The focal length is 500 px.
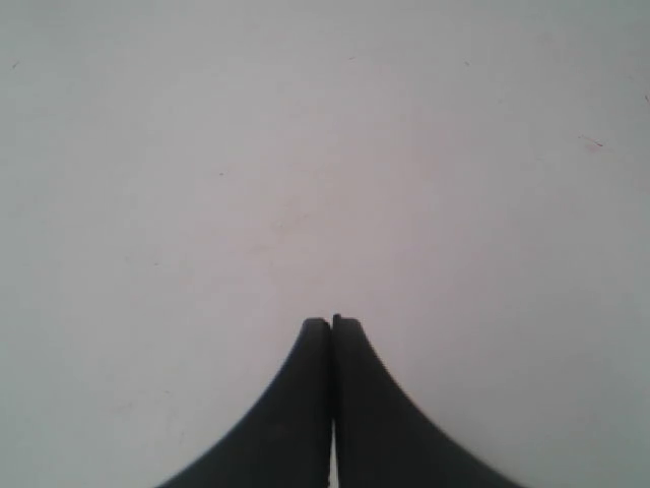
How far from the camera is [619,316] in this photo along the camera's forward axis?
264 millimetres

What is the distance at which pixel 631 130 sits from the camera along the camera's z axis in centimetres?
35.8

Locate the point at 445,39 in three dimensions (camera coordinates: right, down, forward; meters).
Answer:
(0.108, -0.161, 0.446)

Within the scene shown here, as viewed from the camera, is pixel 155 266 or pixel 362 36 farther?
pixel 362 36

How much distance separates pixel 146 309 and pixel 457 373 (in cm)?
16.8

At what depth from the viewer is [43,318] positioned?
277 millimetres

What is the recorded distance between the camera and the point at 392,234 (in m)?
0.308

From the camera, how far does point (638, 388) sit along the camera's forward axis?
236 millimetres

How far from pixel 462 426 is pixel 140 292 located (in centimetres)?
18.4

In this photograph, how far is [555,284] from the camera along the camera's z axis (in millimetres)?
278

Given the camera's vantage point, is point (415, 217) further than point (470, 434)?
Yes

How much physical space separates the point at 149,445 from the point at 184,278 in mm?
92

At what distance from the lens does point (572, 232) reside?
30.3cm

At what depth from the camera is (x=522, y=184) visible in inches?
13.02

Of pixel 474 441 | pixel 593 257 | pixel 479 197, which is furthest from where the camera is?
pixel 479 197

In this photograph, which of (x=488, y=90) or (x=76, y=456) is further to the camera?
(x=488, y=90)

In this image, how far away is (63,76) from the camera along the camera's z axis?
435 mm

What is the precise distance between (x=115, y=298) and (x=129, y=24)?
0.311 metres

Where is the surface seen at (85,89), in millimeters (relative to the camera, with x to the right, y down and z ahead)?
(-198, -109, 420)

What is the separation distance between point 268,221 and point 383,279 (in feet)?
0.277

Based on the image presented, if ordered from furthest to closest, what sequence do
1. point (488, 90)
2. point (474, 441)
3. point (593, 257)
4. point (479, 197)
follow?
point (488, 90) → point (479, 197) → point (593, 257) → point (474, 441)

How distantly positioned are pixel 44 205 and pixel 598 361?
1.121 ft

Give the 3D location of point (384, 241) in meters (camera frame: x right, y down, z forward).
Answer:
(0.037, 0.012, 0.305)
